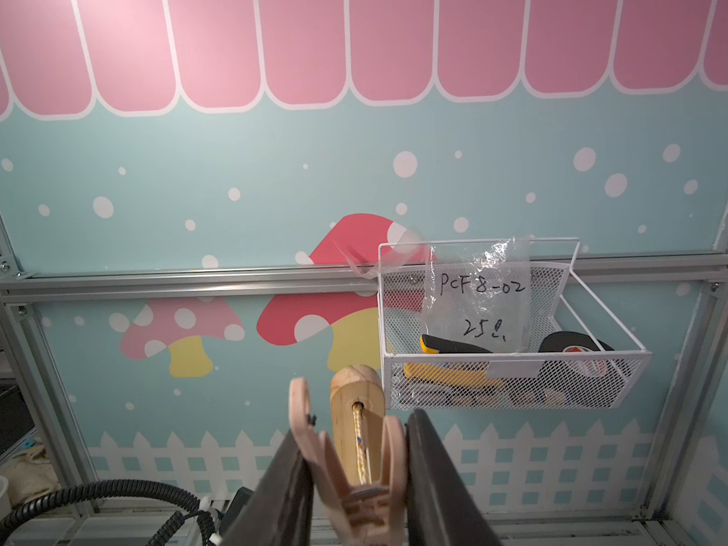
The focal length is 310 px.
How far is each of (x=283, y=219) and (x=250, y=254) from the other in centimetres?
6.8

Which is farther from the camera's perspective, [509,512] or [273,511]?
[509,512]

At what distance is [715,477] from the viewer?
49.2 cm

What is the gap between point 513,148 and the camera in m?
0.39

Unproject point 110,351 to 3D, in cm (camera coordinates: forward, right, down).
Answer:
(46.6, -39.5, 11.4)

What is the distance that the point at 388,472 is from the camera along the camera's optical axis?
91 millimetres

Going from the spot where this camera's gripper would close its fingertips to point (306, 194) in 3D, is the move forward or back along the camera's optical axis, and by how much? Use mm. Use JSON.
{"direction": "forward", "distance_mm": 305}

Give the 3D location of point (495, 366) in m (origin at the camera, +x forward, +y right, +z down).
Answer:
(0.300, 0.126, 0.084)

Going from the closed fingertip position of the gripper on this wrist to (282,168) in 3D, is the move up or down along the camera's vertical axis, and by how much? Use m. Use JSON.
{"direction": "up", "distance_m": 0.176}

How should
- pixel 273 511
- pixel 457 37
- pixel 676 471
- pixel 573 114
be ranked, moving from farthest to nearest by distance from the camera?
pixel 676 471 > pixel 573 114 > pixel 457 37 > pixel 273 511

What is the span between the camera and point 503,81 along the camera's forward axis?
0.37m

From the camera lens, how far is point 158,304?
0.44m

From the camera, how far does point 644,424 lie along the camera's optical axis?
53.9 centimetres

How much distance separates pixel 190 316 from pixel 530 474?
63.5 cm

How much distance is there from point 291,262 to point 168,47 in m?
0.28

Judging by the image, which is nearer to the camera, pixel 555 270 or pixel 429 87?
pixel 429 87

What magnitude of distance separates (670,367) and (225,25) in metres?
0.78

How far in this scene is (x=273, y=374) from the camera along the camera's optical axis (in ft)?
1.59

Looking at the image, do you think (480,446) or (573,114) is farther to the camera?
(480,446)

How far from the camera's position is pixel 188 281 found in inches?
16.17

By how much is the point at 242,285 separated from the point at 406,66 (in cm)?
33.6

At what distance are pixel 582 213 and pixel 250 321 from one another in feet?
1.61

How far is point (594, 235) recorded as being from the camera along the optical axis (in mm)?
433

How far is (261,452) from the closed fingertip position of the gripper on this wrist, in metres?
0.53

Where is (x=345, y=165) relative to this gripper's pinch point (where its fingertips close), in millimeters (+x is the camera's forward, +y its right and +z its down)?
(296, -23, -179)

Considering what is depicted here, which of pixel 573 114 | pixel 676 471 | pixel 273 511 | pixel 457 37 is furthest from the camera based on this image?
pixel 676 471

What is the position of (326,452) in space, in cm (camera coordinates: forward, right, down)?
(8.2, -1.0, 4.4)
